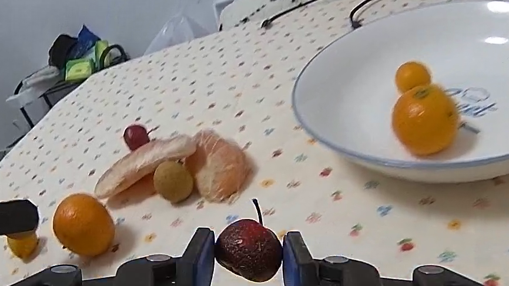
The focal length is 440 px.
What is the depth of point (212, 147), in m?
0.287
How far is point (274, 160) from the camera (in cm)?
28.6
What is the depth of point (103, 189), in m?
0.300
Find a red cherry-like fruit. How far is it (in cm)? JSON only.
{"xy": [246, 246], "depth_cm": 13.0}
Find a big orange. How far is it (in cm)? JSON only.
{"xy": [426, 119], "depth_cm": 21.3}
